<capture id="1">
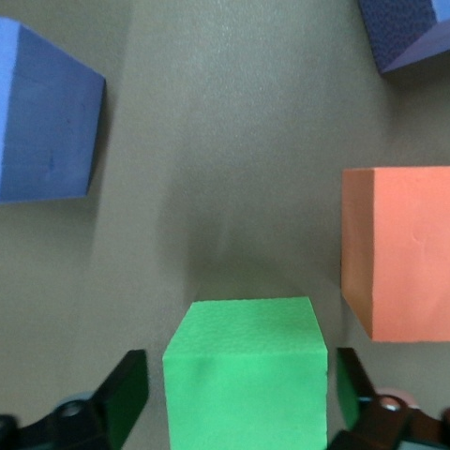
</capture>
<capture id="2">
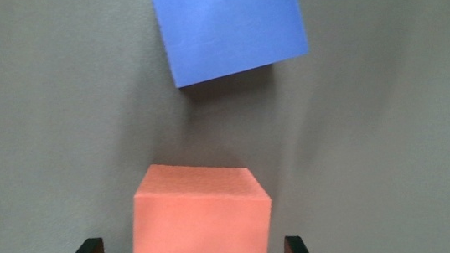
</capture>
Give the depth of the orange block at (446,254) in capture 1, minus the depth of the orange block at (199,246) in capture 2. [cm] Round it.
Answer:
-2 centimeters
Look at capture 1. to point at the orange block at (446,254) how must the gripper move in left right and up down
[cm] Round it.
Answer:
right 7 centimeters, up 5 centimeters
